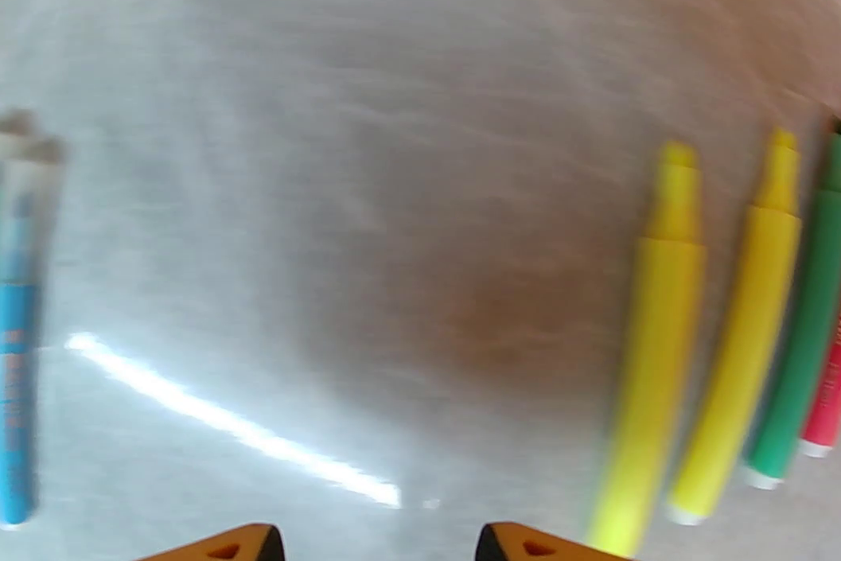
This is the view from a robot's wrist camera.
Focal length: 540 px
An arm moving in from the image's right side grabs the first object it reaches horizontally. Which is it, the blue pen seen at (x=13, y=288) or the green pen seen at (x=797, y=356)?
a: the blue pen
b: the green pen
b

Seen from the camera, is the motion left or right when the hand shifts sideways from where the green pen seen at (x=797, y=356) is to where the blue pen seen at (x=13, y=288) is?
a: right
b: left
b

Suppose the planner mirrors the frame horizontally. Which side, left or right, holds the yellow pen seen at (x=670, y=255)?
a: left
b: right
a

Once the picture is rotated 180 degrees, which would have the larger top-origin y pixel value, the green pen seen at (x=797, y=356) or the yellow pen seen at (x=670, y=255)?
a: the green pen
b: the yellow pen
b

